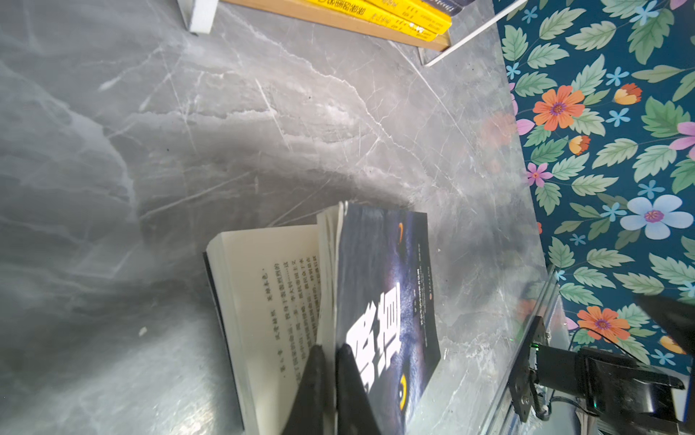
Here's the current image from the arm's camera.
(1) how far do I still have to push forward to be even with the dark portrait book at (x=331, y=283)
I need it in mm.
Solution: 9 millimeters
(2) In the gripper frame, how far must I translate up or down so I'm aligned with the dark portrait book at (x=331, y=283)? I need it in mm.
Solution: Up 28 millimeters
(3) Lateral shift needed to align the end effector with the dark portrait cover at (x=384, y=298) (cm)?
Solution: Right 3.2 centimeters
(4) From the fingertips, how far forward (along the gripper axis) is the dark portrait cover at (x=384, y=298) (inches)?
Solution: 1.9 inches
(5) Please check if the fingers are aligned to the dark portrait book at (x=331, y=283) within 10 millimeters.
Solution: No
